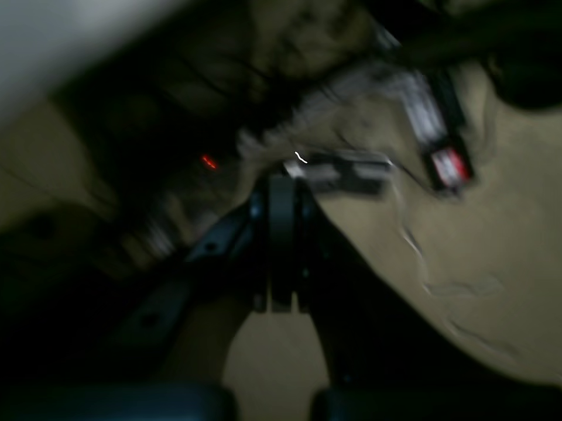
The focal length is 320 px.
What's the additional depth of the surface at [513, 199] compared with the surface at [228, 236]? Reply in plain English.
28 cm behind.
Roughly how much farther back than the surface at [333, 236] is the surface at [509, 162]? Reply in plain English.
Close to 27 cm.
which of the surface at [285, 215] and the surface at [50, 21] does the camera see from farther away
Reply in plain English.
The surface at [50, 21] is deeper.
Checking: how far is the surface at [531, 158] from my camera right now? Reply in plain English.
Roughly 36 cm from the viewpoint.
